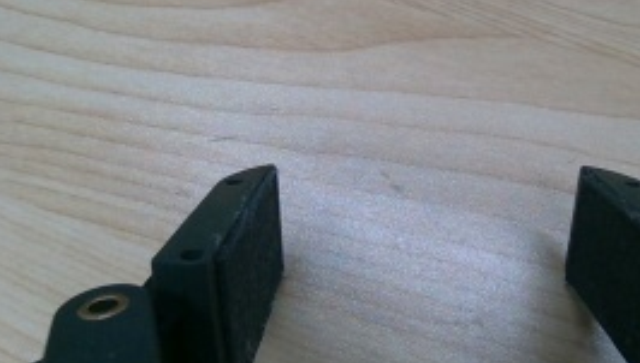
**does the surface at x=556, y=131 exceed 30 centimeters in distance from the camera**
No.

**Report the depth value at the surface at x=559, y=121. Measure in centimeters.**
Approx. 12.1 centimeters.

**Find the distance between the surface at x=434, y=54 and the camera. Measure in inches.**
Approx. 5.3 inches.

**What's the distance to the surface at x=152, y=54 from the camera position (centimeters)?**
Approx. 14.3 centimeters.

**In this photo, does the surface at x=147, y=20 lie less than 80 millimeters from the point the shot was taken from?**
No.

